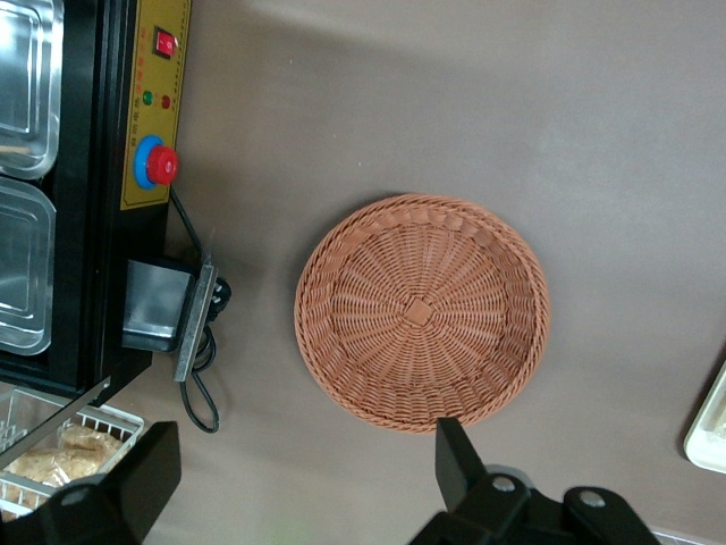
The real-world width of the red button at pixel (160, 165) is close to 3 centimetres.
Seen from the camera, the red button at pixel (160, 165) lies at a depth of 46 centimetres.
